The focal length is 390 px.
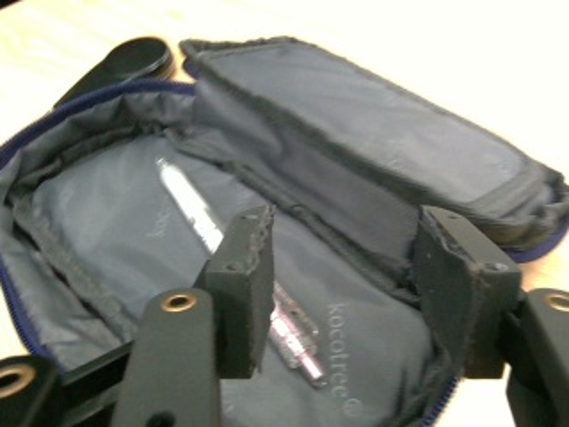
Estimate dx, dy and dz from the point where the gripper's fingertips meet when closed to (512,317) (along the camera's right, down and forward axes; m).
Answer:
(0.024, 0.013, -0.044)

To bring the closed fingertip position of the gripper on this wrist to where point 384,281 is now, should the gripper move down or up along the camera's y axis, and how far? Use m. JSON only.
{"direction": "down", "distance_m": 0.022}

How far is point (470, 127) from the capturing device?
0.615 ft

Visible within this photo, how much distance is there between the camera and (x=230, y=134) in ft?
0.697

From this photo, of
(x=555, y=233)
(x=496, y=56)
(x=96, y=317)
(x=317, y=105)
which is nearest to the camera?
(x=555, y=233)

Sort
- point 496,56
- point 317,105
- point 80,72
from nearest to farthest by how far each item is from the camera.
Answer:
point 317,105, point 496,56, point 80,72

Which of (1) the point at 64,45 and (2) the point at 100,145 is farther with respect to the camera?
(1) the point at 64,45

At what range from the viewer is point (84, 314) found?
167 mm

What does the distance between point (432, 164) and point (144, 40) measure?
0.784 feet

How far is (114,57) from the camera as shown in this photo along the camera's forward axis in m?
0.284

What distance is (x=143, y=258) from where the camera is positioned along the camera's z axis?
182 mm

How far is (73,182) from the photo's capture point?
21.0cm

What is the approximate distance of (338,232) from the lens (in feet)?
0.570

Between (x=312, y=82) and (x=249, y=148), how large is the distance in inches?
1.97

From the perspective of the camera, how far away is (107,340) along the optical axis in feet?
0.520

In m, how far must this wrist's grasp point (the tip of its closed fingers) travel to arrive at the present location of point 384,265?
0.057

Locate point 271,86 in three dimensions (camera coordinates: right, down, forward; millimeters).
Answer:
(-6, -66, 202)

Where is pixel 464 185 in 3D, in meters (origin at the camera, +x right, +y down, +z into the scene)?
(0.070, -0.011, 0.145)

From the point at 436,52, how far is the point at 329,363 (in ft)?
0.743

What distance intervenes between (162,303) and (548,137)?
0.223 m

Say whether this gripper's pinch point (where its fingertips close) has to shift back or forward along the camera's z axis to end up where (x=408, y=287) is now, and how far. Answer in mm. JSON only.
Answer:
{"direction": "forward", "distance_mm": 46}

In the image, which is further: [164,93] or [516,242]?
[164,93]

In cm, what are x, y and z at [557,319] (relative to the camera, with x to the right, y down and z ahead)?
(4.5, 1.7, 6.0)

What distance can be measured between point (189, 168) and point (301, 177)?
0.233ft

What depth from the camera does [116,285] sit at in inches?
6.81

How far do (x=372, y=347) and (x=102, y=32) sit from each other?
34.5cm

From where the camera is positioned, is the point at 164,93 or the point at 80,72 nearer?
the point at 164,93
